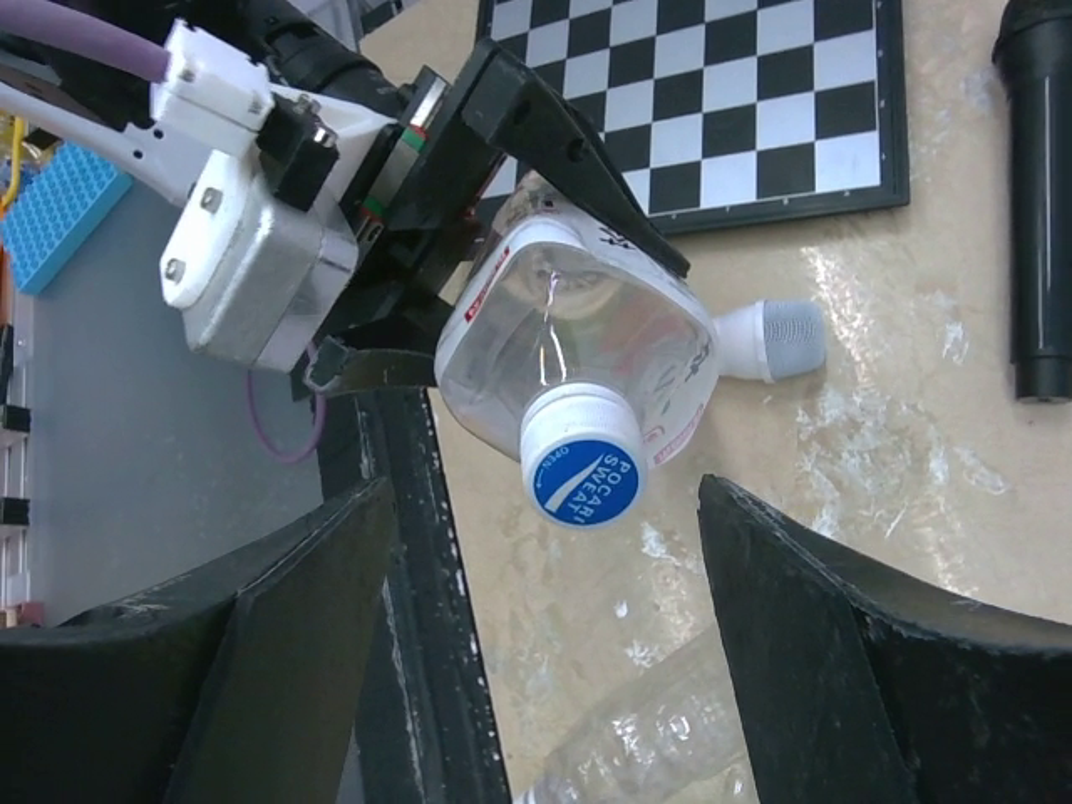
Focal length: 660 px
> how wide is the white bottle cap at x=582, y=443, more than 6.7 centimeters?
nope
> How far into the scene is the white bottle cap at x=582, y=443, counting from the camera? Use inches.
~5.9 inches
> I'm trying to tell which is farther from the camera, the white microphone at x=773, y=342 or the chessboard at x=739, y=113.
the chessboard
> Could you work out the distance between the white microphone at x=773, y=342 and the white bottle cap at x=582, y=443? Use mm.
~253 millimeters
